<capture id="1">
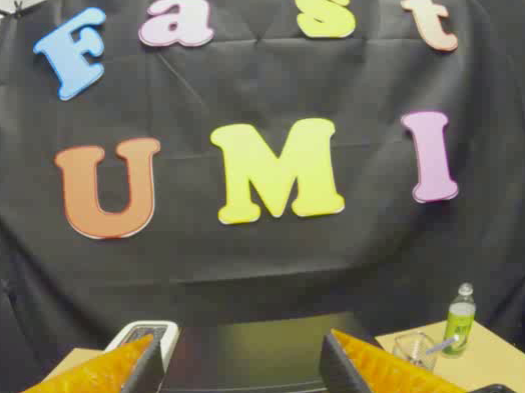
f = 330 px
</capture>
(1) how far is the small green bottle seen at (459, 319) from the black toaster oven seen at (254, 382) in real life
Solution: 45.8 centimetres.
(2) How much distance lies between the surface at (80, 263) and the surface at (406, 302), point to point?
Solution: 97.9 centimetres.
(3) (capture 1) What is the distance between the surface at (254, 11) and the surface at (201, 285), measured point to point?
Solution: 98.8 centimetres.
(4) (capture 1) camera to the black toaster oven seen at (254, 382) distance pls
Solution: 36.4 centimetres.
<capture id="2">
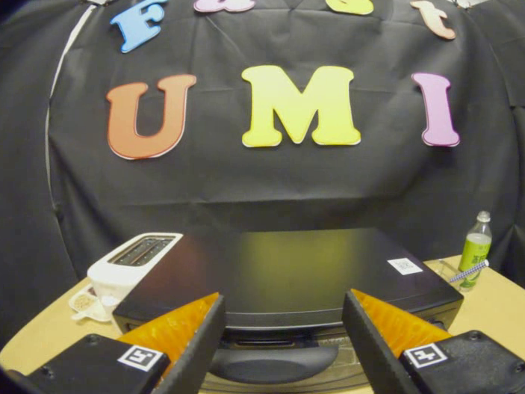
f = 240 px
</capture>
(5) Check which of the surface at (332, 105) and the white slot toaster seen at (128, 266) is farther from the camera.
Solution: The surface at (332, 105).
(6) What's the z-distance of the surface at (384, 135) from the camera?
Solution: 67.2 centimetres.
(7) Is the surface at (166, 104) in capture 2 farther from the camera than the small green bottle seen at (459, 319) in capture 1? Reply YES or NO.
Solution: YES.
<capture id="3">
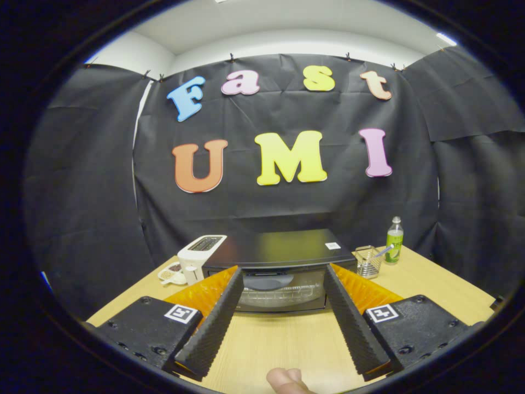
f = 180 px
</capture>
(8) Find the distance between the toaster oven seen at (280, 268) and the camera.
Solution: 30.4 centimetres.
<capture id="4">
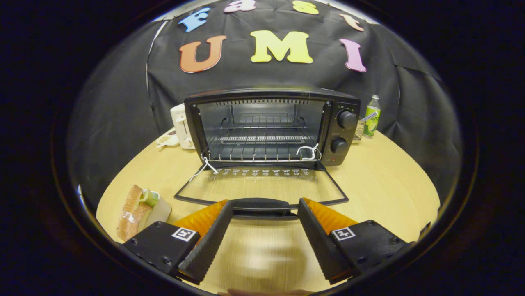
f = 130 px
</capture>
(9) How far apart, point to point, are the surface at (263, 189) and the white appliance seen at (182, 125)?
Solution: 30.8 centimetres.
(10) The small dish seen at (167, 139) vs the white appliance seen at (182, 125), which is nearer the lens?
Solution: The white appliance.
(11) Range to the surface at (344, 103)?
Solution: 19.8 centimetres.
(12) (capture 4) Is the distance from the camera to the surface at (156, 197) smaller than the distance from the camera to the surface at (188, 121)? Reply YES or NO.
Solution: YES.
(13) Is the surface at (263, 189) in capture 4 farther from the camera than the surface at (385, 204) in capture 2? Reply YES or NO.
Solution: NO.
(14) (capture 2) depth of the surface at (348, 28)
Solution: 64.8 centimetres.
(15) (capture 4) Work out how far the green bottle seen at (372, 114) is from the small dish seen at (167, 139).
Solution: 75.9 centimetres.
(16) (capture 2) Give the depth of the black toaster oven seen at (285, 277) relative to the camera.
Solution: 23.2 centimetres.
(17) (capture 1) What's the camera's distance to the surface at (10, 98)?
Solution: 81.9 centimetres.
